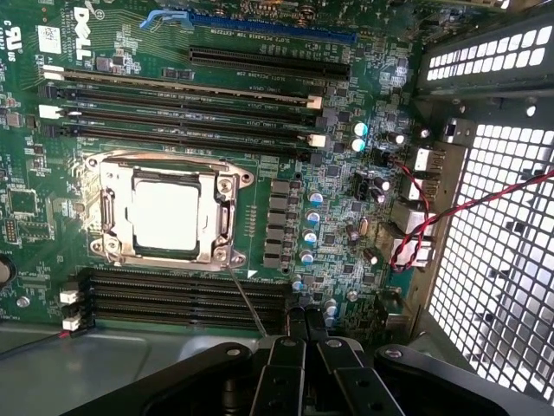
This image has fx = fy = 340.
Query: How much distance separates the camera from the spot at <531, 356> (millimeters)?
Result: 130 mm
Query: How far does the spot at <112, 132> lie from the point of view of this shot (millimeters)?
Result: 199 mm
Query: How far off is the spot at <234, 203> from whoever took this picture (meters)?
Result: 0.213 m
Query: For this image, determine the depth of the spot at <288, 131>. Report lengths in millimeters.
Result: 203 mm
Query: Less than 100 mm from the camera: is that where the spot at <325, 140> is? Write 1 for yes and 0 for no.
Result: 0
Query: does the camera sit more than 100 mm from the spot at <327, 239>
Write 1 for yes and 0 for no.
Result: 1
